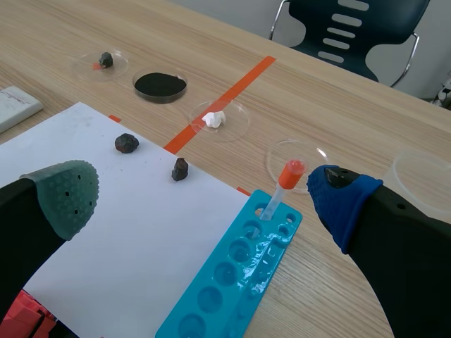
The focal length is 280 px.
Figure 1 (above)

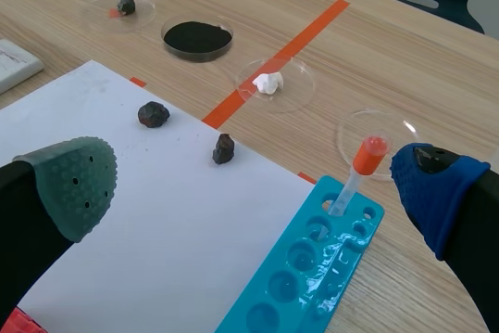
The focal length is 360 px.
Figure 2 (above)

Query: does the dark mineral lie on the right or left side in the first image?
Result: left
